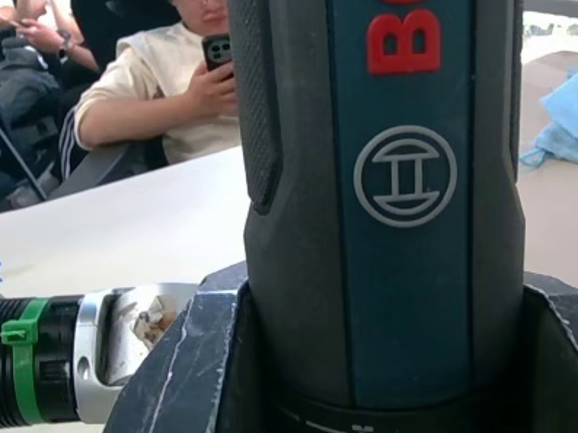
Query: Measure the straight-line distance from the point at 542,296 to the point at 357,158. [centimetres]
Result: ~3.2cm
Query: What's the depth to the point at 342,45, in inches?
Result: ~2.4in
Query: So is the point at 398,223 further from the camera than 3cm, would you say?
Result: yes
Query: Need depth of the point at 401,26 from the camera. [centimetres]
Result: ~5.9cm
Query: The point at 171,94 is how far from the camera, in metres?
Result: ~1.120m
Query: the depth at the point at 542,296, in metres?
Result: ~0.073m
